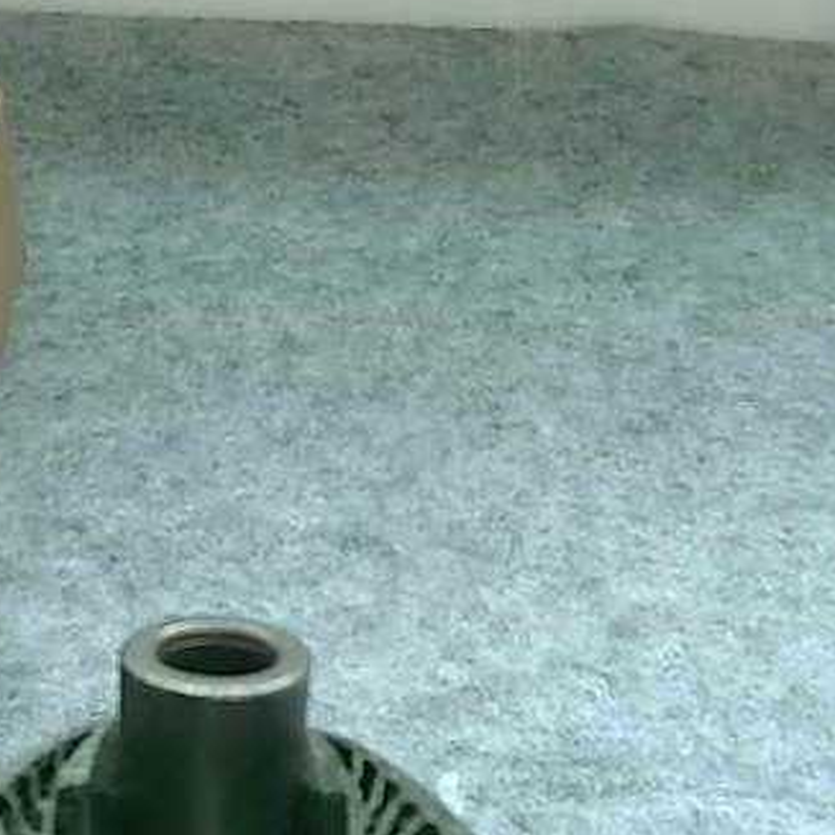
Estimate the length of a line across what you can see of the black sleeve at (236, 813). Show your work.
Real size ~ 2.6 cm
Edges: (62, 813), (341, 813)
Size in pixels = 341 - 62 = 279 px
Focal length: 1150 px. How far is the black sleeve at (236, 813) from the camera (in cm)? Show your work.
Distance = focal length * real size / size in pixels = 1150 * 2.6 / 279 = 10.7 cm
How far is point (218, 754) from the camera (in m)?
0.10
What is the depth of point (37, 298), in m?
0.31
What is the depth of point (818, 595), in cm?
25.3
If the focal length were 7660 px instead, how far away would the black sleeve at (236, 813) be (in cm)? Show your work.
Distance = focal length * real size / size in pixels = 7660 * 2.6 / 279 = 71.4 cm
